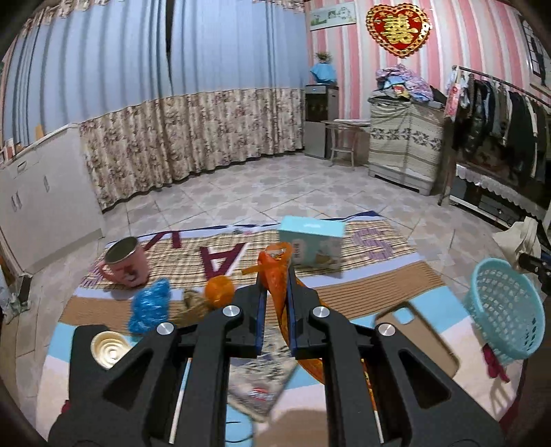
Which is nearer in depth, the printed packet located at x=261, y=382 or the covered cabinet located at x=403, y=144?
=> The printed packet.
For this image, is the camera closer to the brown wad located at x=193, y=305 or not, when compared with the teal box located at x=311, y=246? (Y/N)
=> Y.
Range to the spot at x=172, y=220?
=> 1482 millimeters.
